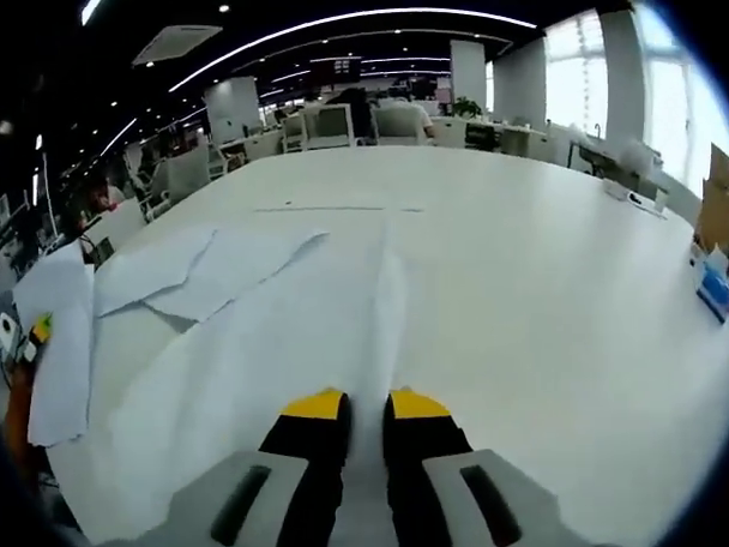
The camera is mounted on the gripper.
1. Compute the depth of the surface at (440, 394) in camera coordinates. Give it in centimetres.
That's 14.3 centimetres.
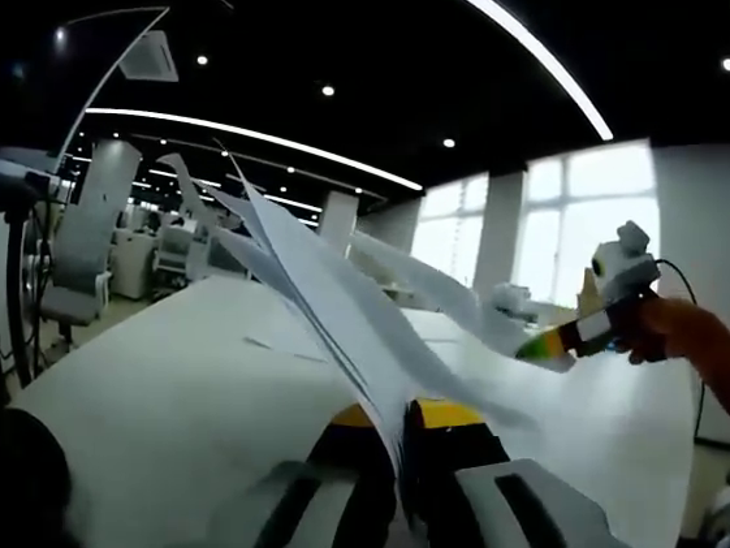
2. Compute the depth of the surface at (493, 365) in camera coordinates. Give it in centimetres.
That's 44.7 centimetres.
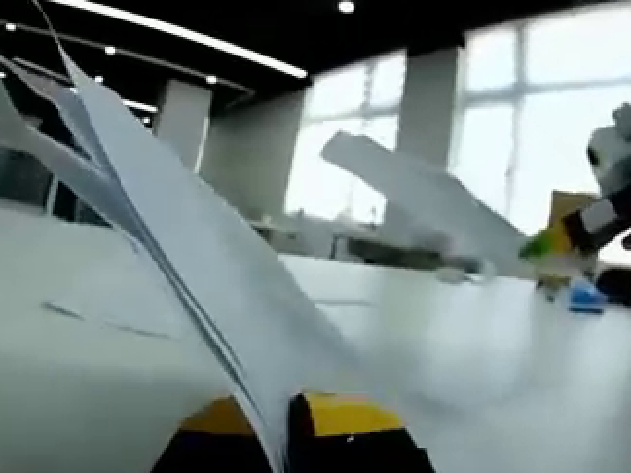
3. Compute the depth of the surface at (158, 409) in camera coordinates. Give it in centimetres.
That's 20.6 centimetres.
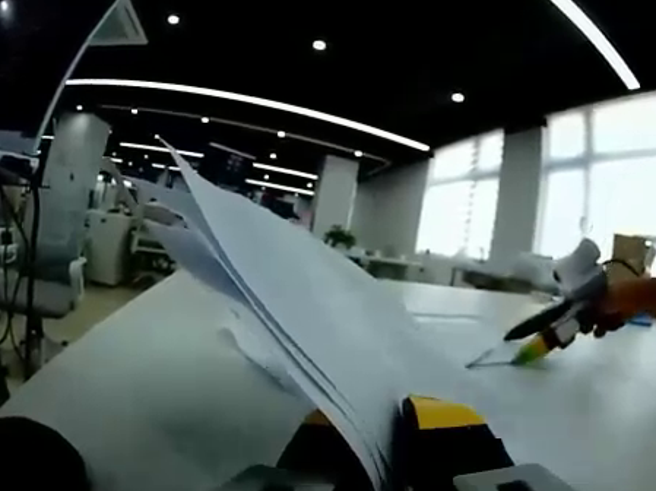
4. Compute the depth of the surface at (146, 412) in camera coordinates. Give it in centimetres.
That's 14.4 centimetres.
